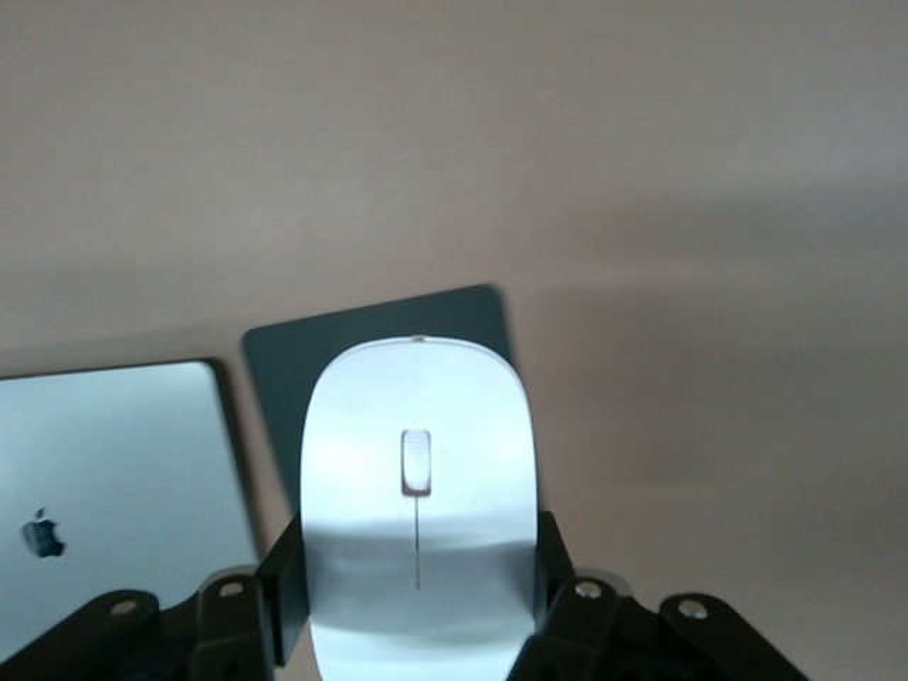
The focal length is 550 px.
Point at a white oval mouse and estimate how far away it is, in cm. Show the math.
Location: (417, 467)
Edges: (301, 508), (536, 508)
Span in the image = 536 - 301 = 235 px
Actual span: about 5.5 cm
Depth = focal length * actual span / span in the image = 550 * 5.5 / 235 = 12.9 cm
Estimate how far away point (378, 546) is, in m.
0.127
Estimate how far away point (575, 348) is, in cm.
31.0
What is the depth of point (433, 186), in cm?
29.8
